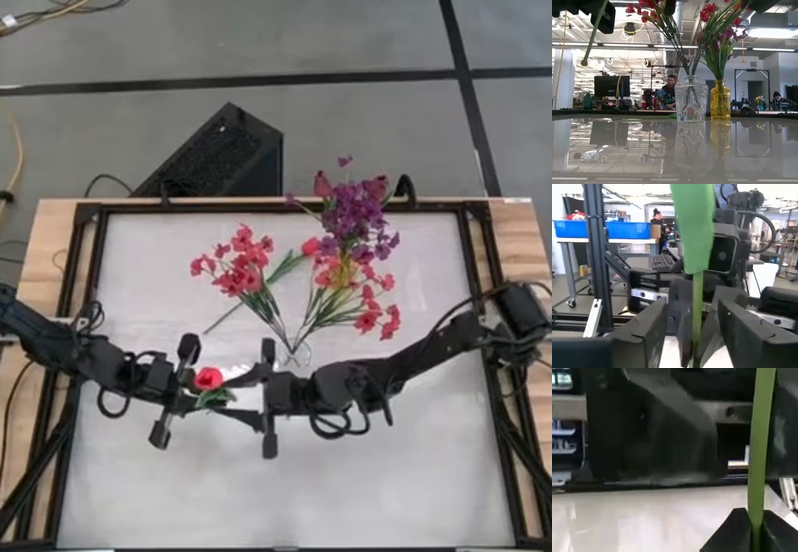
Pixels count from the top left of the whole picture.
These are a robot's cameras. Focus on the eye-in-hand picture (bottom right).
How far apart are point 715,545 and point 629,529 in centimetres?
45.9

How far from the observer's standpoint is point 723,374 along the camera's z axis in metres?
0.160

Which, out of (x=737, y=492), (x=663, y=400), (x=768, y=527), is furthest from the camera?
(x=737, y=492)

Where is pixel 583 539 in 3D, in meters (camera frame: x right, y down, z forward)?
(-0.130, 0.115, 0.502)

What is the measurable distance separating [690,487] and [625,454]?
54.0cm

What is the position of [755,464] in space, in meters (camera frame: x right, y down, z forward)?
(0.023, 0.001, 0.092)

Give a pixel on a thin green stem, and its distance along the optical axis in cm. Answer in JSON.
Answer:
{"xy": [758, 434], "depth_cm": 8.9}

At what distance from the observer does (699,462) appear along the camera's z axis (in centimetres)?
9.9

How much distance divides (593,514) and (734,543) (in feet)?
1.695

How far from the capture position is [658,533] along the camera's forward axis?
0.515 m

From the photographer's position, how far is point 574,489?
648mm

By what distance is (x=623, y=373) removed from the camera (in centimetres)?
13.2

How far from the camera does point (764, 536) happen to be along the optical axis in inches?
3.37

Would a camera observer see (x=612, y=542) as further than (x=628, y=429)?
Yes

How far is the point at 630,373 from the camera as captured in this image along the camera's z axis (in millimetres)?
133

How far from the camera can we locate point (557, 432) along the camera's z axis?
0.514 feet

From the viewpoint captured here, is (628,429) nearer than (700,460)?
No

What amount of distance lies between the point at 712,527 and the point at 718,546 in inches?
18.08
